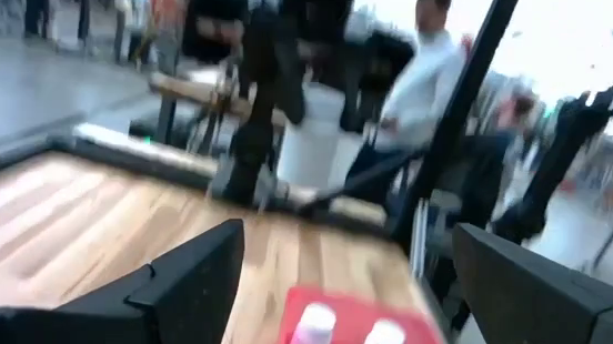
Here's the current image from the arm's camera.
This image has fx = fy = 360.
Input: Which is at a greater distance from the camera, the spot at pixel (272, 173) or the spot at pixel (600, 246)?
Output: The spot at pixel (600, 246)
